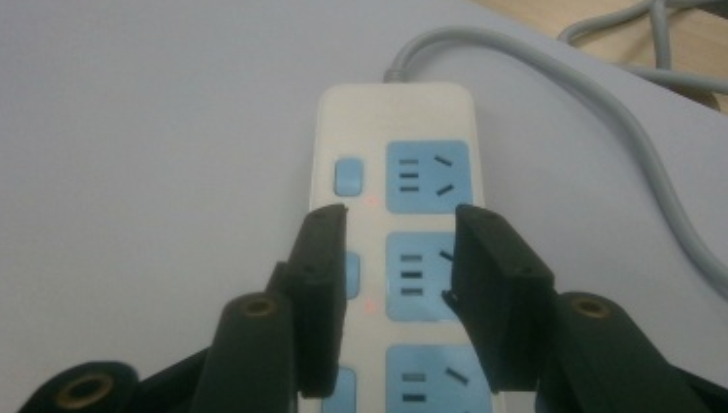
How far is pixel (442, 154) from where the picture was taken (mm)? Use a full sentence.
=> The camera sees pixel (442, 154) at a depth of 179 millimetres.
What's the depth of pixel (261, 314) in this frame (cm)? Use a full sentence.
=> Pixel (261, 314) has a depth from the camera of 6.8 centimetres.
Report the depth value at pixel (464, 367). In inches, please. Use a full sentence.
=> The camera sees pixel (464, 367) at a depth of 5.6 inches.
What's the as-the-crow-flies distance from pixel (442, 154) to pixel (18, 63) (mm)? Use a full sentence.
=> In the real scene, pixel (442, 154) and pixel (18, 63) are separated by 264 millimetres, point to point.
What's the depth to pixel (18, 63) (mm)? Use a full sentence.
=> Looking through the camera, pixel (18, 63) is about 256 millimetres away.
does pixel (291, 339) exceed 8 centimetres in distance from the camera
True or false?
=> False.
